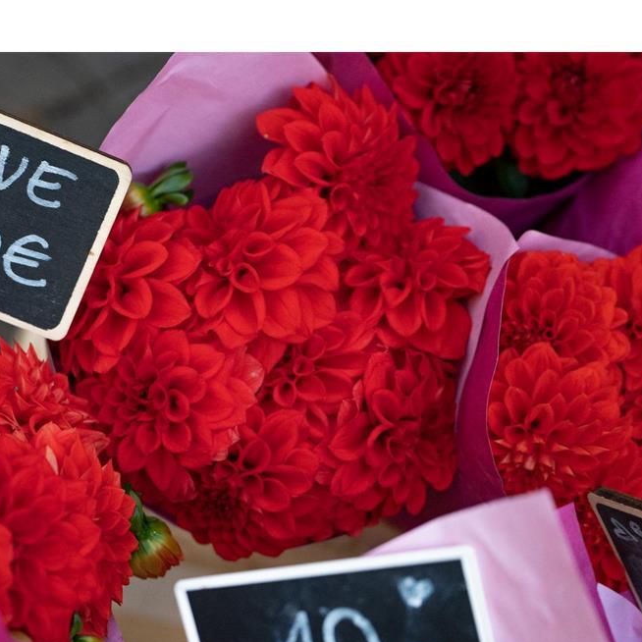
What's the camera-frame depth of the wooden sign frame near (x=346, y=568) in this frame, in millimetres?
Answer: 719
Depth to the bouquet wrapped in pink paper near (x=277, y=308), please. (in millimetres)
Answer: 843
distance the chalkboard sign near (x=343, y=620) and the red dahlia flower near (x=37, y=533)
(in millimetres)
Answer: 150
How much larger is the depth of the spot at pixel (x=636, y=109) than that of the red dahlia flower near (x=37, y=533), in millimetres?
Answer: 218
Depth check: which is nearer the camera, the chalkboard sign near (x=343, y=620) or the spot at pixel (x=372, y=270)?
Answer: chalkboard sign near (x=343, y=620)
